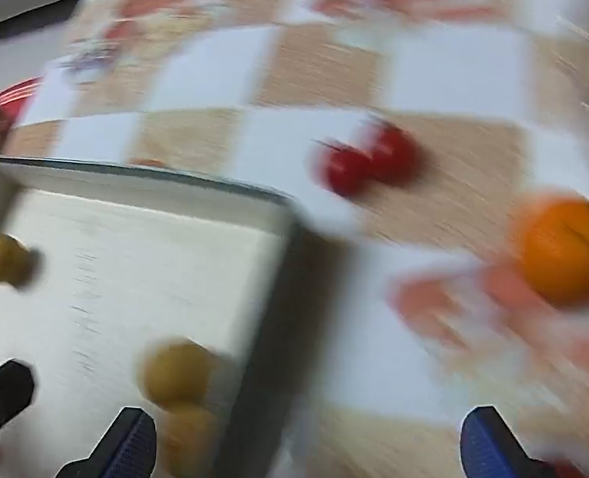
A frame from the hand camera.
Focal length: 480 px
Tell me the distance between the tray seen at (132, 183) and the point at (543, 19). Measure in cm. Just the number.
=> 21.4
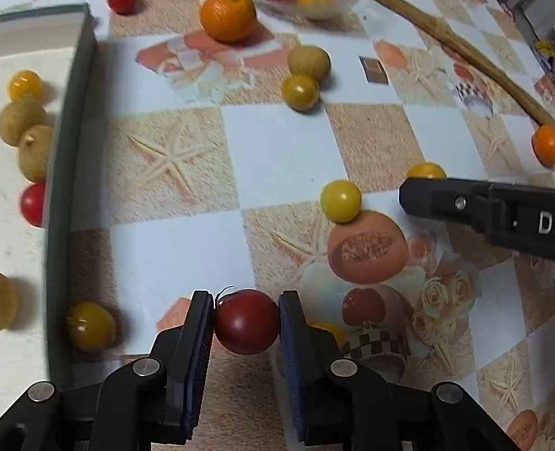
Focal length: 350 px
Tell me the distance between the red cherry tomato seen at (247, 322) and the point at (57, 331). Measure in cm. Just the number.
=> 8.1
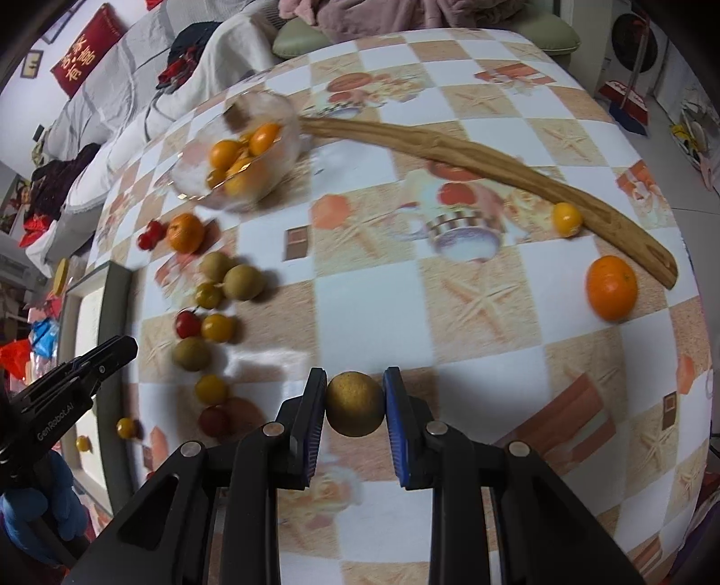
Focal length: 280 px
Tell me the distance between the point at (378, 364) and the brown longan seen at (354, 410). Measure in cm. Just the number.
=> 5.0
